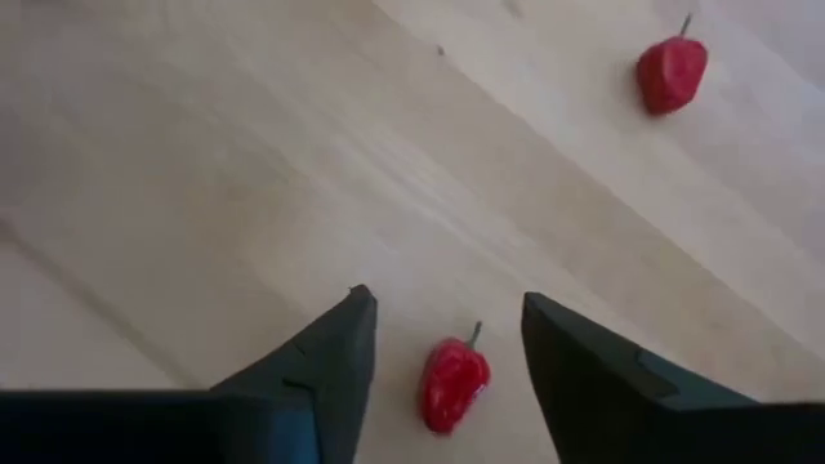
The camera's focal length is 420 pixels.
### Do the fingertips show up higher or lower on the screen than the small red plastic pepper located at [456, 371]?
The fingertips are higher in the picture.

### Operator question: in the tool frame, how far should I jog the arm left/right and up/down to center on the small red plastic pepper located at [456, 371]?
To center the small red plastic pepper located at [456, 371] on the tool axis, the gripper moves 6 mm right and 52 mm down.

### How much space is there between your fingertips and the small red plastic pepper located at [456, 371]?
About 65 mm from the small red plastic pepper located at [456, 371].

